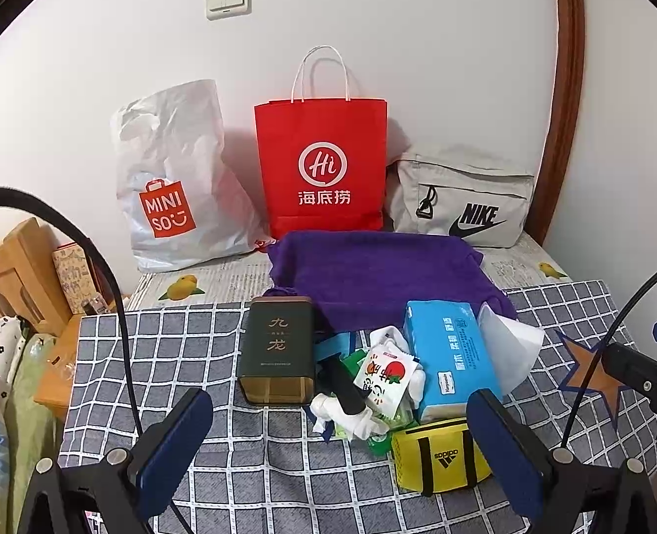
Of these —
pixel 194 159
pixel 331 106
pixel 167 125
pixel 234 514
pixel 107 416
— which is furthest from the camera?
pixel 331 106

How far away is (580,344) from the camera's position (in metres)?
0.362

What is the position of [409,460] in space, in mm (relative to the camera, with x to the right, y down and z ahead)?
(76, 180, 234)

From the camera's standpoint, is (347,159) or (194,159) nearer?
(194,159)

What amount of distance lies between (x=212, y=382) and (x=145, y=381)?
105mm

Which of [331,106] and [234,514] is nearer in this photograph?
[234,514]

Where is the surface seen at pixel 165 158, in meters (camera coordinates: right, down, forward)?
(-0.256, -0.179, 0.406)

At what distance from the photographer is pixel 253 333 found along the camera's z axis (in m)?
0.328

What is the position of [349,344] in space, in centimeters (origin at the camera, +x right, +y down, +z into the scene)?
(2.7, 10.3, 39.2)

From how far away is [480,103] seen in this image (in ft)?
1.886

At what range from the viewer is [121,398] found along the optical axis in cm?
30.3

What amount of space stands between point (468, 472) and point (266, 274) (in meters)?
0.436

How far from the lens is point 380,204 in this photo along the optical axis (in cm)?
57.3

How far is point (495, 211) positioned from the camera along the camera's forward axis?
0.554 meters

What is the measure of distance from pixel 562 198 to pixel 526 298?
45.1 centimetres

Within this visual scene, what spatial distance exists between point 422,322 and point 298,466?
219 mm

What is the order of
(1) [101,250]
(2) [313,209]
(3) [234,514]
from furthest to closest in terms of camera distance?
(1) [101,250], (2) [313,209], (3) [234,514]

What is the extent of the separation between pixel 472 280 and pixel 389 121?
0.381m

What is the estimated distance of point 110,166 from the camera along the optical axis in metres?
0.564

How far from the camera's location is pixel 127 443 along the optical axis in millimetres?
253

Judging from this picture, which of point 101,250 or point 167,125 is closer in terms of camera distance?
point 167,125

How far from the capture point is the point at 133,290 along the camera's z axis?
0.768 metres

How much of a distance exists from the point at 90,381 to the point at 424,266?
59.3 cm
